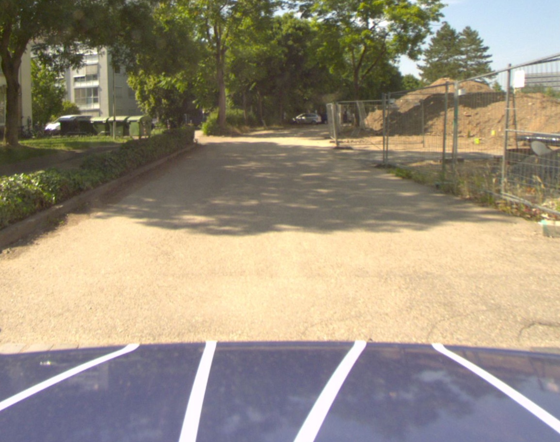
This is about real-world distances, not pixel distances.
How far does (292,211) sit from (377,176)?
16.0 feet

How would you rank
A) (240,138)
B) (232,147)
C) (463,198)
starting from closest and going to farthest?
(463,198) → (232,147) → (240,138)

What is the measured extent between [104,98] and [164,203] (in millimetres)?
53411

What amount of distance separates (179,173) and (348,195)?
196 inches

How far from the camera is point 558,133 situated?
19.9 meters

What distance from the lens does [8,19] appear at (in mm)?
7972

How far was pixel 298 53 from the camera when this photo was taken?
37.5 metres

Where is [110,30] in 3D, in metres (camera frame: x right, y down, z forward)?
(-4.06, -4.46, 9.47)

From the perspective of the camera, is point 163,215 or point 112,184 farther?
point 112,184

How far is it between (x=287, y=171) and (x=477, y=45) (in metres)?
79.6

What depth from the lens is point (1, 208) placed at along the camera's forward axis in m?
4.84

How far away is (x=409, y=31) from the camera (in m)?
24.7

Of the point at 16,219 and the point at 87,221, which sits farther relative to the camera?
the point at 87,221

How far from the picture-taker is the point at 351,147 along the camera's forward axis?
20.2 m

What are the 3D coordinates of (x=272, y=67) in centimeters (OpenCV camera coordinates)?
(-63, -1176, 3299)

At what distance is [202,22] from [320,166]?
1608 centimetres

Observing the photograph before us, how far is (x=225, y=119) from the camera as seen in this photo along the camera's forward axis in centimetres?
2930

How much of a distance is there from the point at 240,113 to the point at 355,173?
2574 cm

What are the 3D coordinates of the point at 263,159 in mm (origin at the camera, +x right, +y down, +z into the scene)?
(-652, -2120, 15287)

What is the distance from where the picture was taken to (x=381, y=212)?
23.7 feet

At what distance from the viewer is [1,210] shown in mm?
4805

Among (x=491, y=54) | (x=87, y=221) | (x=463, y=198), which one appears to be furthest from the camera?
(x=491, y=54)

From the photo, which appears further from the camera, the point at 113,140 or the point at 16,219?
the point at 113,140
